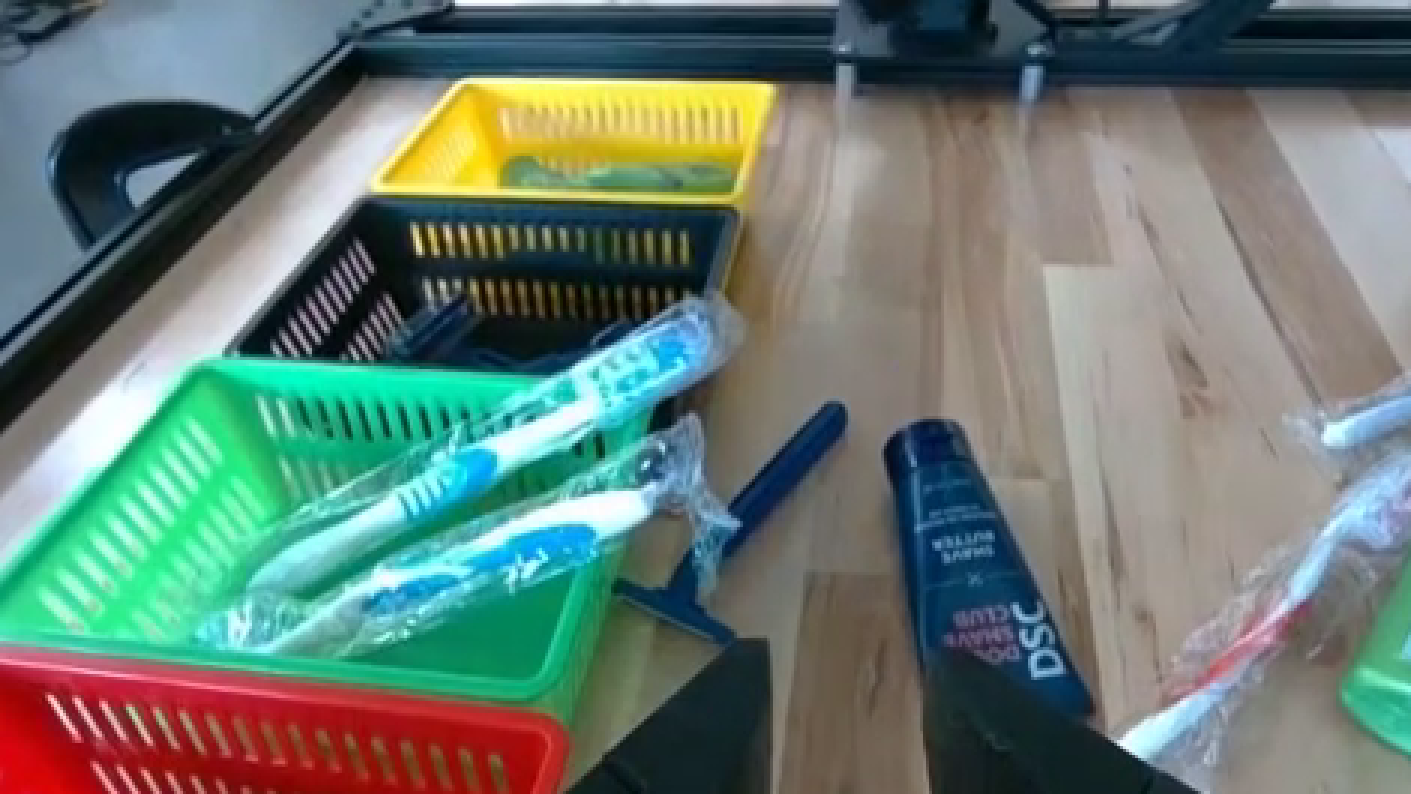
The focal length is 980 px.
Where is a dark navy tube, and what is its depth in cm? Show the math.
Position in the image: (978, 612)
Edges: (912, 614), (1022, 560)
Span in pixels = √((1022 − 912)² + (614 − 560)²) = 123 px
True span ≈ 3.6 cm
Depth = focal length × true span ÷ span in pixels = 980 × 3.6 ÷ 123 = 28.7 cm
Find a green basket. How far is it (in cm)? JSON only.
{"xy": [265, 432], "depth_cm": 31.5}
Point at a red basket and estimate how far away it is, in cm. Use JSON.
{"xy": [73, 765], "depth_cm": 24.0}
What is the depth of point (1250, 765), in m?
0.25
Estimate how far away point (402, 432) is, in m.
0.31
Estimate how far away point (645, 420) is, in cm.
26.9
